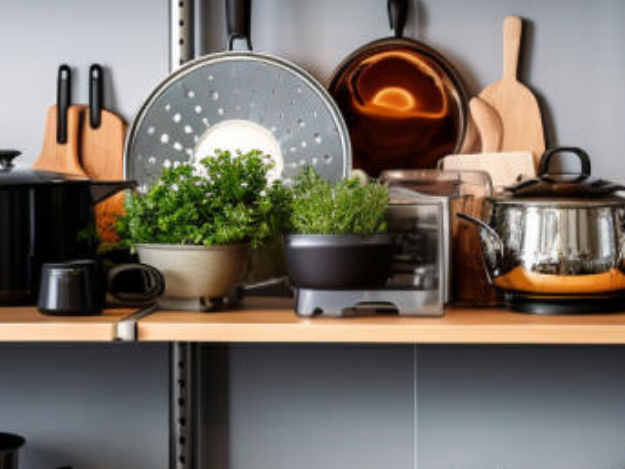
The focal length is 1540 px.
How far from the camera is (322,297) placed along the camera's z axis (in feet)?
7.17

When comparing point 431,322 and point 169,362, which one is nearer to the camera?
point 431,322

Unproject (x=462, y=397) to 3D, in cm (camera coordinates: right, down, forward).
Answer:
(25, 27, 252)

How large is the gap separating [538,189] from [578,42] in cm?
38

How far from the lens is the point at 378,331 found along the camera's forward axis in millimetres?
2105

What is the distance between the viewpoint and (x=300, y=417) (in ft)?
8.41

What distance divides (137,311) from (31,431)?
449mm

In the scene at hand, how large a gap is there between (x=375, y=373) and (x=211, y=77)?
55cm

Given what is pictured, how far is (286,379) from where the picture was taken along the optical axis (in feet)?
8.41

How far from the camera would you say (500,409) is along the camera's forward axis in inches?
99.0

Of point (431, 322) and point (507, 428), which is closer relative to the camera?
point (431, 322)

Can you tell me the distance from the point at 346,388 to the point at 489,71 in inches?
22.5

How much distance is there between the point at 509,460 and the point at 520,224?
516 mm

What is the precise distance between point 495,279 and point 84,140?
753 mm

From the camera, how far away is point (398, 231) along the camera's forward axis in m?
2.26

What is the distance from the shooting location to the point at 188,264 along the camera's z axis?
2.25 meters

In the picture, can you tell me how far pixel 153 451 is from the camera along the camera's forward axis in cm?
260

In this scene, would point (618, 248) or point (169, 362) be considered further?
point (169, 362)

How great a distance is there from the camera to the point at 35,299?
2.31m

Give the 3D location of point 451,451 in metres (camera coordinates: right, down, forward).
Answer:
(0.23, 0.36, 2.53)

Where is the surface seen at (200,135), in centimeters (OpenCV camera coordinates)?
(-18, -16, 250)
